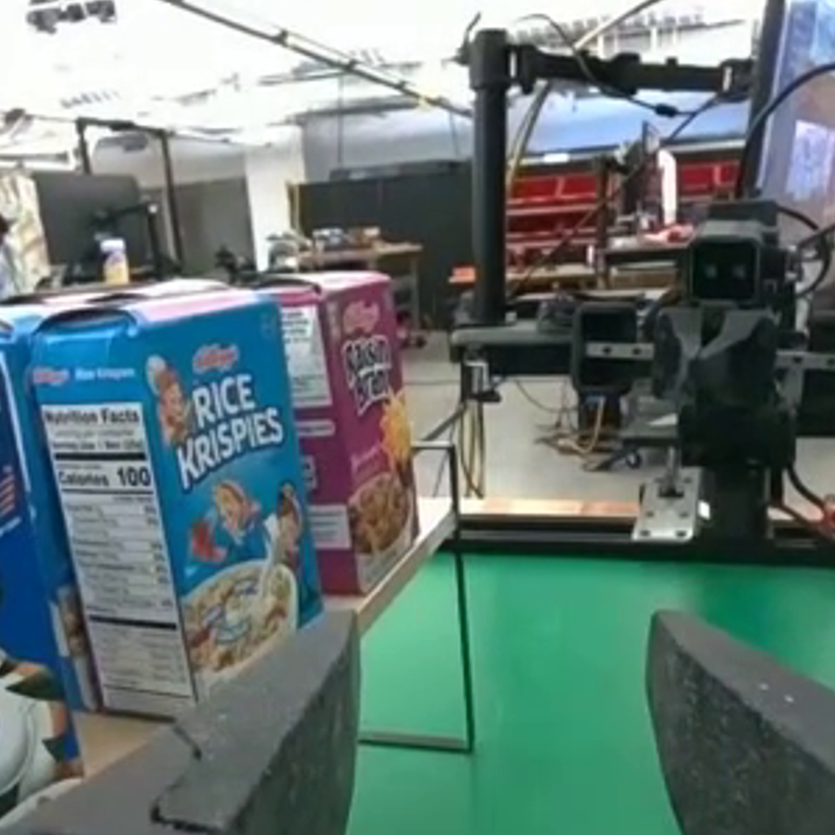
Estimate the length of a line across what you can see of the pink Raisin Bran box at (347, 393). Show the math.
Physical size: about 12.4 cm
Edges: (323, 273), (384, 575)
Apparent size = sqrt((384 - 323)^2 + (575 - 273)^2) = 308 px
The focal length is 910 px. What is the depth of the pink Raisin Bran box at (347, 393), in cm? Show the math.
Distance = focal length * physical size / apparent size = 910 * 12.4 / 308 = 36.6 cm
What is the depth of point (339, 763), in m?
0.09
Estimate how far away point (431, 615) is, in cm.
69.6
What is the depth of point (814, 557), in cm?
73.5
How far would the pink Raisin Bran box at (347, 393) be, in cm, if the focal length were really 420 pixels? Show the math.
Distance = focal length * physical size / apparent size = 420 * 12.4 / 308 = 16.9 cm
